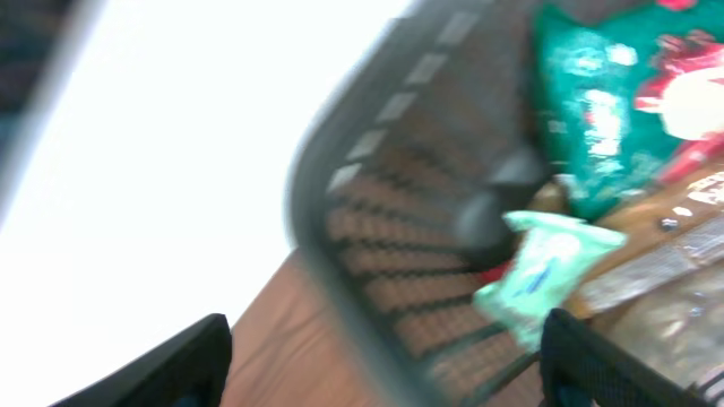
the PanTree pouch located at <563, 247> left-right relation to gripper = Right
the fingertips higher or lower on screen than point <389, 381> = Higher
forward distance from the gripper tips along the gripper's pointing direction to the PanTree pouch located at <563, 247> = 182 millimetres
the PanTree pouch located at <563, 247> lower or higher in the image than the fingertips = Higher
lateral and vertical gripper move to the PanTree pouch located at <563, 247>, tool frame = 163 millimetres to the right, then 90 millimetres down
